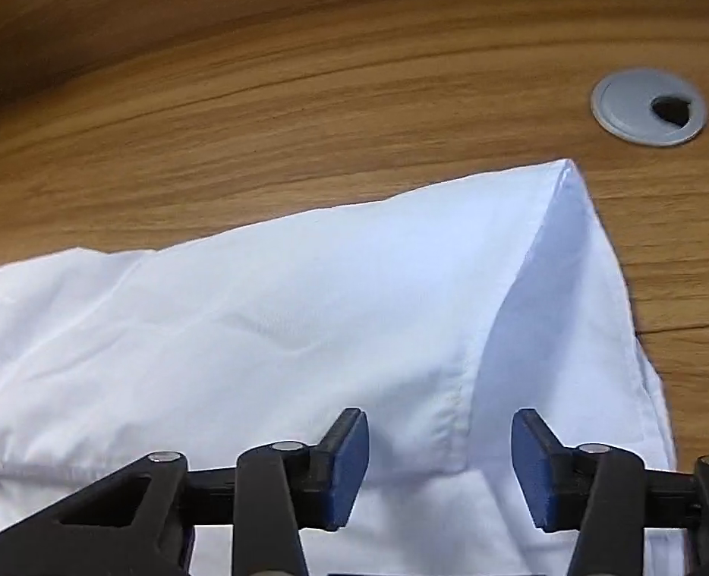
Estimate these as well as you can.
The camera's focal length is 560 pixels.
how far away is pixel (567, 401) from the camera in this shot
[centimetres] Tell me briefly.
16.4 centimeters.
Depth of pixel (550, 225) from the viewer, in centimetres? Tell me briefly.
Its depth is about 19.2 centimeters.
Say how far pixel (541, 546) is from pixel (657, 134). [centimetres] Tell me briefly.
~18.3 centimeters
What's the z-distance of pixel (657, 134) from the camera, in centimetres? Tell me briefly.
Maybe 21.7 centimeters.
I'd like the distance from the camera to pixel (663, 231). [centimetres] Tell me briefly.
Approximately 19.4 centimeters.
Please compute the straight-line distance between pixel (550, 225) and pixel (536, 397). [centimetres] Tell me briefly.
~6.4 centimeters
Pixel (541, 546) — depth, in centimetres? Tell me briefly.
Estimated at 13.2 centimeters.
